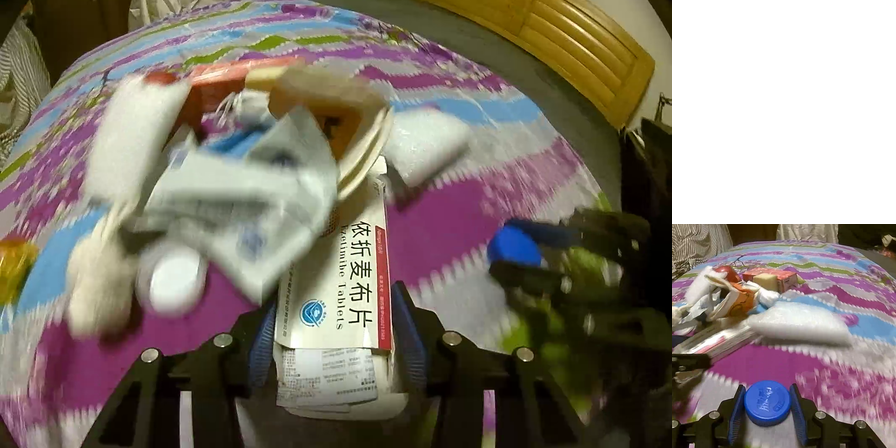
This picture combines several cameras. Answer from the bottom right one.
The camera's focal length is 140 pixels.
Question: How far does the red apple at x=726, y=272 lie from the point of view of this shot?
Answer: I'd say 0.250 m.

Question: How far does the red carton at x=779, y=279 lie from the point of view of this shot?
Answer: I'd say 0.259 m.

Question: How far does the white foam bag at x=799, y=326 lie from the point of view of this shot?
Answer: I'd say 0.169 m.

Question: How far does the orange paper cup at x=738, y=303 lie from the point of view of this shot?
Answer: I'd say 0.175 m.

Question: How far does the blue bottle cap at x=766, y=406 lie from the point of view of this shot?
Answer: I'd say 0.095 m.

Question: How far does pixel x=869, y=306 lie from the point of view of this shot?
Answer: I'd say 0.247 m.

